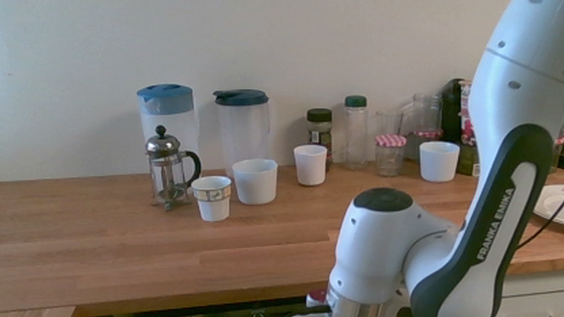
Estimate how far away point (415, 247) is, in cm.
68.1
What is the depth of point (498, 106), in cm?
56.4
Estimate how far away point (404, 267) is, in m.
0.677
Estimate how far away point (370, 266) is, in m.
0.663
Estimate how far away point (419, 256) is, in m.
0.656
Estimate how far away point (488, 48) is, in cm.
57.2
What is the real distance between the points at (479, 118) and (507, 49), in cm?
7.4
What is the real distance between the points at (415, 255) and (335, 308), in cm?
12.7
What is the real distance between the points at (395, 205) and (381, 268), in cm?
8.0
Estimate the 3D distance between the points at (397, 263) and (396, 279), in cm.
3.2
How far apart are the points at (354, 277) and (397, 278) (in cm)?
6.0
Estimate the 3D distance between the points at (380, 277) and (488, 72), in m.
0.267
